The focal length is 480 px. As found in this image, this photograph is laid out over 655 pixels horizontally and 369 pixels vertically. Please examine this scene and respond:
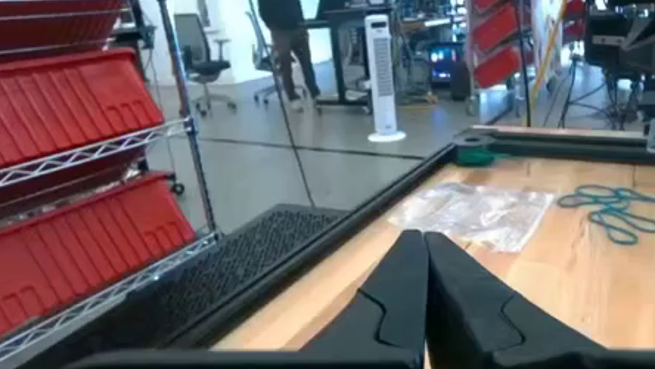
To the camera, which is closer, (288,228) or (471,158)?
(471,158)

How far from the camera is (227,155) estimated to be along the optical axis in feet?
12.96

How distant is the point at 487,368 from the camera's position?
0.06 m

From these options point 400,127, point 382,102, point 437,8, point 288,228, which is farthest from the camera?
point 437,8

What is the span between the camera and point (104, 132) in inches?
45.23

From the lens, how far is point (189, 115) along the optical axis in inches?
51.05

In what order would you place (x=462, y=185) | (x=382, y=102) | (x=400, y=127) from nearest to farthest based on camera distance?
1. (x=462, y=185)
2. (x=382, y=102)
3. (x=400, y=127)

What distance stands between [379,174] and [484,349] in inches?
118.95

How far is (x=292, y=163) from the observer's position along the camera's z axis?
3552mm

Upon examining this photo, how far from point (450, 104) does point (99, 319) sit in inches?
171.66

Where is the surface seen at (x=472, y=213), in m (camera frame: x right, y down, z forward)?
(0.178, 0.035, 0.568)

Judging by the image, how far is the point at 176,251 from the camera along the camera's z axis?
1342mm

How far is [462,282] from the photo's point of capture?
77mm

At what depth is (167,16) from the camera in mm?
1192

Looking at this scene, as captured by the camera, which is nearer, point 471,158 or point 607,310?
point 607,310

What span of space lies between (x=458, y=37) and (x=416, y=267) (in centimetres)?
471.3

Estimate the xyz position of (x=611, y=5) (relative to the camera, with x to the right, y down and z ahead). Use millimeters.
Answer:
(338, -214, 526)

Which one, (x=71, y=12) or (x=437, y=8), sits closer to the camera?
(x=71, y=12)

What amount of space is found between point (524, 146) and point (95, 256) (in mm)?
1013

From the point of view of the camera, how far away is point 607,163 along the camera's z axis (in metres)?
0.66

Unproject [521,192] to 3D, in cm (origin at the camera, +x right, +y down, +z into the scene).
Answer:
(25.5, 1.1, 60.4)

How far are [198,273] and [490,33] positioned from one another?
3386mm

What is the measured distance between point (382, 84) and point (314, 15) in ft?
4.61
